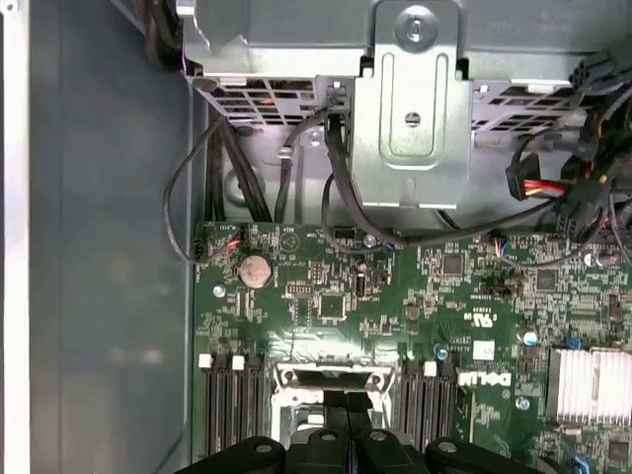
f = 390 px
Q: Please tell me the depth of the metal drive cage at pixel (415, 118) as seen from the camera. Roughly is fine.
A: Approx. 6 inches
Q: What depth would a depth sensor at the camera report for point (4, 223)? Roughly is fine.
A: Approx. 4 inches
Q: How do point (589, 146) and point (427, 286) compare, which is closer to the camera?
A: Point (589, 146)
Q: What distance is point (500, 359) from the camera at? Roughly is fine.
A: Approx. 10 inches
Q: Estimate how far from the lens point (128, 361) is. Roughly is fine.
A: Approx. 7 inches
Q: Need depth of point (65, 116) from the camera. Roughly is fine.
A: Approx. 5 inches
